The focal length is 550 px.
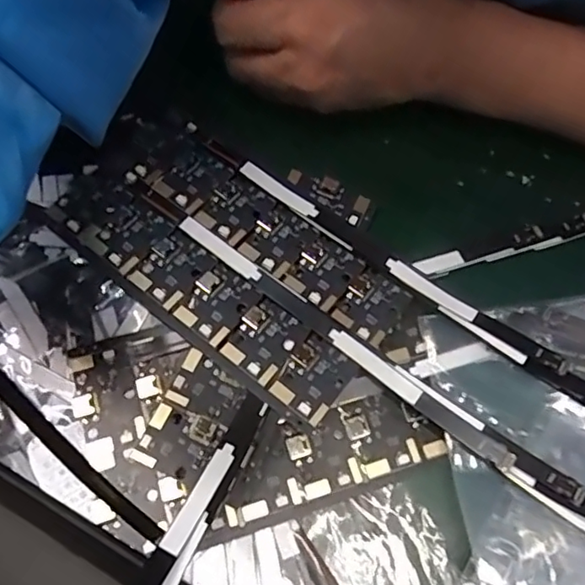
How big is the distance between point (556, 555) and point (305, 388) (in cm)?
9.5

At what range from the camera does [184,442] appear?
0.606ft

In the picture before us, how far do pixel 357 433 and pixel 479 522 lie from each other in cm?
4.8

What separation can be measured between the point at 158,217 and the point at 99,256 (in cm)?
2.8

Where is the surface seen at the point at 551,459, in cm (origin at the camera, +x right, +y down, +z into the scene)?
(8.9, 5.7, 18.9)

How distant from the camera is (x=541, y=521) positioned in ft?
0.585

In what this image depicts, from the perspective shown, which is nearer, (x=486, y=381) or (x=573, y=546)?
(x=573, y=546)

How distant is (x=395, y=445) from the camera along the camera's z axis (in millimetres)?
197

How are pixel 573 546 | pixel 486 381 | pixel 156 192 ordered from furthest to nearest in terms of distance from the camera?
pixel 156 192, pixel 486 381, pixel 573 546

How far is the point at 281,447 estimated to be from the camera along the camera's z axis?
0.194 m

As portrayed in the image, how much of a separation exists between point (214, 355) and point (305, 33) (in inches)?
4.79

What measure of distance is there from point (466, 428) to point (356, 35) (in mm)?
145

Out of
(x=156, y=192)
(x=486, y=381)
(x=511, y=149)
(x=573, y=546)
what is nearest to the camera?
(x=573, y=546)

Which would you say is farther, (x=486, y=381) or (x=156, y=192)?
(x=156, y=192)

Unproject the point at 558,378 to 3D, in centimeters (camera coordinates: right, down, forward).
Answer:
(9.2, 3.0, 19.2)

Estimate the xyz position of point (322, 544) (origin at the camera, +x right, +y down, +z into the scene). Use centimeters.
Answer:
(1.0, 8.6, 18.9)

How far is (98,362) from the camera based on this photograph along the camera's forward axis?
0.200 m

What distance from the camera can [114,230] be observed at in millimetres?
213

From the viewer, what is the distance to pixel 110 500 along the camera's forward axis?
0.183 metres

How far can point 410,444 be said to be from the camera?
19.7 centimetres

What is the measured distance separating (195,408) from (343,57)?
140mm

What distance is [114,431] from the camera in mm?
192

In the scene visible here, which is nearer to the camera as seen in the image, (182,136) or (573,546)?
(573,546)
